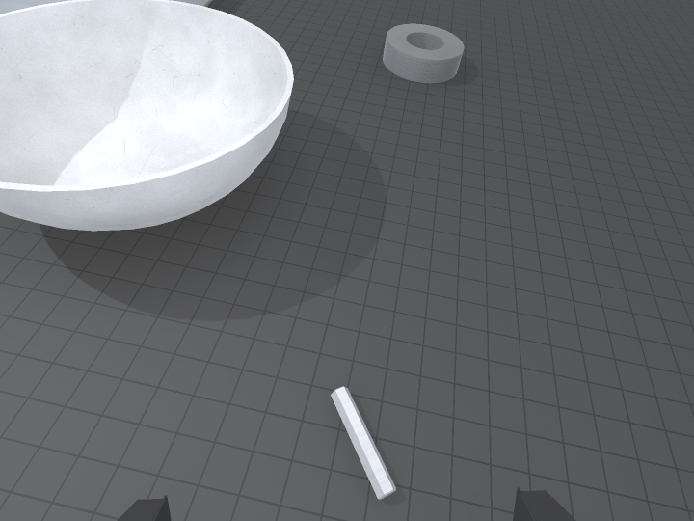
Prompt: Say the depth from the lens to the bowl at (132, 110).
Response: 0.267m

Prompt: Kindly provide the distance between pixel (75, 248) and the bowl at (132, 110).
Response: 0.108m

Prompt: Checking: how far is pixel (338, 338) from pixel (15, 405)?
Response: 0.126m

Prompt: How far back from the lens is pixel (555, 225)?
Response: 0.249m

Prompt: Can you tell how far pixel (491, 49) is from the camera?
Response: 0.393m

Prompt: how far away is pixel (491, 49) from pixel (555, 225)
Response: 0.226m

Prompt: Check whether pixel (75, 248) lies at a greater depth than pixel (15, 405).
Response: Yep

